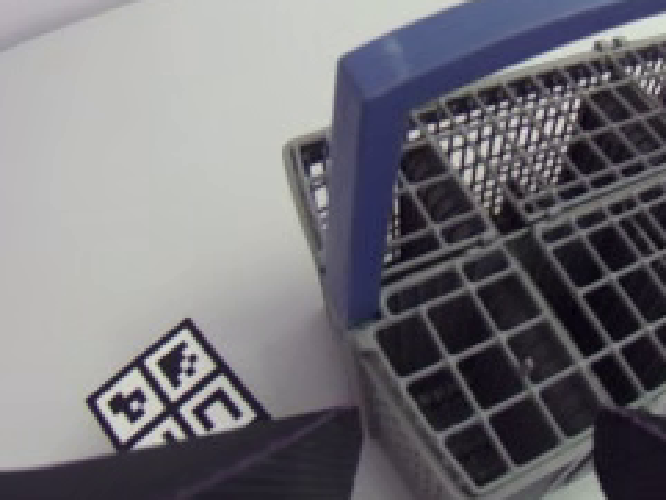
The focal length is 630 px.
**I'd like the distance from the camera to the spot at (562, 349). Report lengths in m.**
0.178

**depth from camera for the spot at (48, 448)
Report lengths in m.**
0.301

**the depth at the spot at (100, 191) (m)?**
0.395

